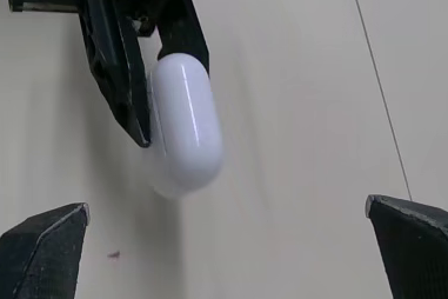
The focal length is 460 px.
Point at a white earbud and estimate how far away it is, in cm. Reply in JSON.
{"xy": [185, 154], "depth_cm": 15.9}
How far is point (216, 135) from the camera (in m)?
0.166
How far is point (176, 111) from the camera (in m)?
0.165
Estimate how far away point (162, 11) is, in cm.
21.1
